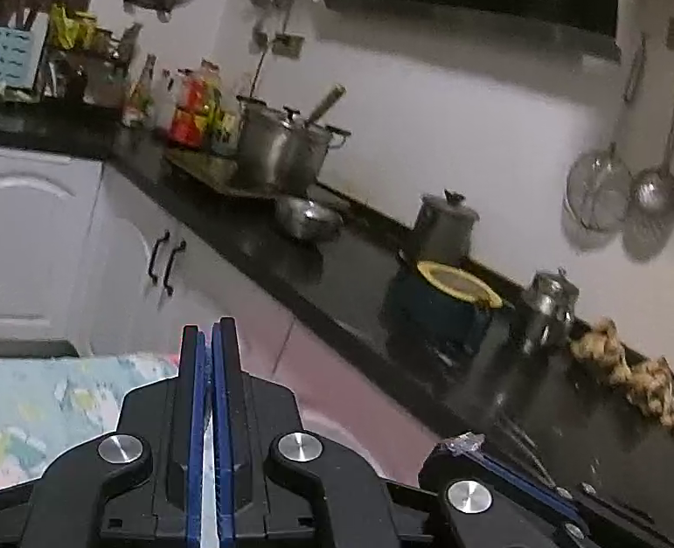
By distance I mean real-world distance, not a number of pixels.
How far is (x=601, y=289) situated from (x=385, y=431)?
60.8 centimetres

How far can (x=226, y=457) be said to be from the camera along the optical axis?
0.083 meters

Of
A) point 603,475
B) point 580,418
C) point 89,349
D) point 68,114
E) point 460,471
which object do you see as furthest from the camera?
point 68,114

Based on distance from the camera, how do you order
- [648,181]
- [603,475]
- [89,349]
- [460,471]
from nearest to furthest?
1. [460,471]
2. [603,475]
3. [648,181]
4. [89,349]

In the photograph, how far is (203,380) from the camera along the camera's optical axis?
10.2cm

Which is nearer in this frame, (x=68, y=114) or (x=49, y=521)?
(x=49, y=521)

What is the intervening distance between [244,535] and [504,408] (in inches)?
25.80

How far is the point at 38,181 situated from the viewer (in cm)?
121.6

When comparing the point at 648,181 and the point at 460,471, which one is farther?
the point at 648,181

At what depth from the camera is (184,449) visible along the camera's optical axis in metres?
0.080

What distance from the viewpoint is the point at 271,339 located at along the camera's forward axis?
2.852 feet

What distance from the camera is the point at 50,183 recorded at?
48.99 inches

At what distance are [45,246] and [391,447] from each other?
43.25 inches

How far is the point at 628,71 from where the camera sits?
959 millimetres

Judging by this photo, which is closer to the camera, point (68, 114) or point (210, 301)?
point (210, 301)

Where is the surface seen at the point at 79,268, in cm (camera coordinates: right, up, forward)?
(-72.6, 0.6, 140.6)

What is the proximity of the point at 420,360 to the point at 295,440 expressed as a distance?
2.133ft

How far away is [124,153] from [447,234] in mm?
845

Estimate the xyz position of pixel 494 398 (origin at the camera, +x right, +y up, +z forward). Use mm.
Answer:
(214, -164, 685)

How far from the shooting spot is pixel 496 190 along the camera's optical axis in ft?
3.938

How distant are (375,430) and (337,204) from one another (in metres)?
0.714

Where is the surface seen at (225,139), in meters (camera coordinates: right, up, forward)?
(-0.351, 0.433, 1.669)

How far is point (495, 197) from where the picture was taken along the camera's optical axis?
1.203m
